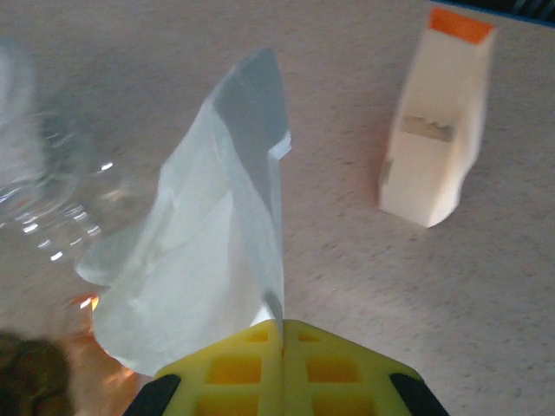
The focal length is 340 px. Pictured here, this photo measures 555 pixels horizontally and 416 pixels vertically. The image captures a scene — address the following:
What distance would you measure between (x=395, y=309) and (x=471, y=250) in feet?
0.325

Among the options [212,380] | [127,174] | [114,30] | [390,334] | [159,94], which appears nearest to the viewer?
[212,380]

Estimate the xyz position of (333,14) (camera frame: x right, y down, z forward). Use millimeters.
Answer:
(73, -263, 449)

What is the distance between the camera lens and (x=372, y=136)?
1.239 ft

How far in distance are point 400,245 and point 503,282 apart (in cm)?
10.0

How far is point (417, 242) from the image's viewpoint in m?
0.332

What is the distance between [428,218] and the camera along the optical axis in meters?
0.318

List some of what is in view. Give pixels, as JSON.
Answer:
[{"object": "filter holder", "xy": [438, 147]}, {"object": "coffee filter", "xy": [207, 251]}]

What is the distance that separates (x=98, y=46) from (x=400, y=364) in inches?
19.98

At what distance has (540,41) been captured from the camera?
429mm

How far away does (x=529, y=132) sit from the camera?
1.242 feet

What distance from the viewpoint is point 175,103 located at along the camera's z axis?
396mm

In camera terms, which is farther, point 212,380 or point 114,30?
point 114,30

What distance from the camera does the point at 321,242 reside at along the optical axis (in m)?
0.333

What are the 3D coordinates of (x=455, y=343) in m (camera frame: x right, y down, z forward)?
(0.157, 0.117, 0.298)

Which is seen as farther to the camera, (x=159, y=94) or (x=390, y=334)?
(x=159, y=94)

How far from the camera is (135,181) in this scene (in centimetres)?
35.9

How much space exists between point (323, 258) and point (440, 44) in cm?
20.7
